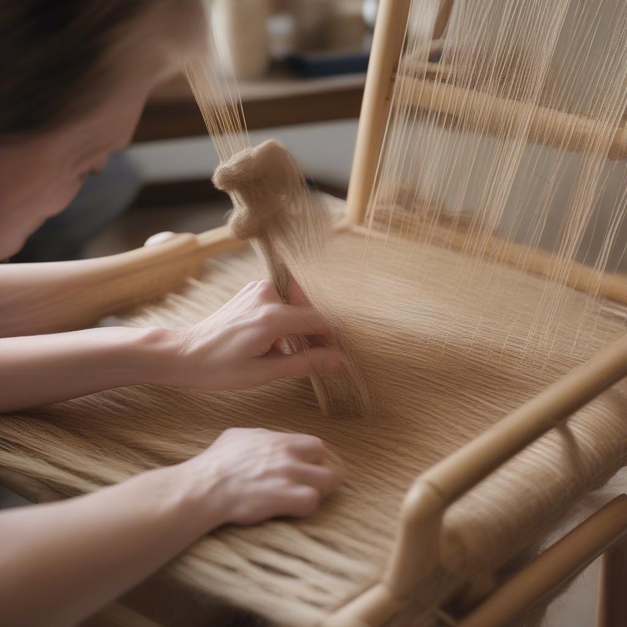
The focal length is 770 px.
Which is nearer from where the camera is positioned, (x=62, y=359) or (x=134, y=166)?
(x=62, y=359)

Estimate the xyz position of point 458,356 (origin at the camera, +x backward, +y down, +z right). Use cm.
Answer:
(-73, 4, 14)

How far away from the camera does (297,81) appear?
1.74 meters

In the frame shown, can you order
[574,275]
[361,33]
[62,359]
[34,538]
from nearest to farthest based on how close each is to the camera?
[34,538], [62,359], [574,275], [361,33]

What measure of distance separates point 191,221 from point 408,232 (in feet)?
3.66

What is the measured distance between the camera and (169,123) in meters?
1.58

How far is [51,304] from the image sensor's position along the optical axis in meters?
0.78

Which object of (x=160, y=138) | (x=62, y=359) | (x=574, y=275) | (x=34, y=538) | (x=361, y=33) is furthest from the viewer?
(x=361, y=33)

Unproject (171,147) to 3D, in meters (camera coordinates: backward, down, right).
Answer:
(-2.37, -0.51, -0.44)

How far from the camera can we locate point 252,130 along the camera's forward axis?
1.76 metres

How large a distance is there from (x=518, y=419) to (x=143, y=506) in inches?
10.0

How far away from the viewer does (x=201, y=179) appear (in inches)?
84.3

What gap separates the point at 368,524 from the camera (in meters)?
0.55

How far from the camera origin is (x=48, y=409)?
69 centimetres

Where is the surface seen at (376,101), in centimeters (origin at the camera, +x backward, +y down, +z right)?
(-90, -25, 7)

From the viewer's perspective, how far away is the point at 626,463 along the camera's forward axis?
69 centimetres

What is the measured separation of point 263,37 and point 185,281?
109cm

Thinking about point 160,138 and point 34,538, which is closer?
point 34,538

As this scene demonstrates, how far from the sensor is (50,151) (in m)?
0.52

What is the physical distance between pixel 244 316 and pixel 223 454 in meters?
0.15

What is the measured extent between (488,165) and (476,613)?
18.0 inches

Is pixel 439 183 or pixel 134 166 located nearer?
pixel 439 183

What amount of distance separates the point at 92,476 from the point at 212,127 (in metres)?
0.30
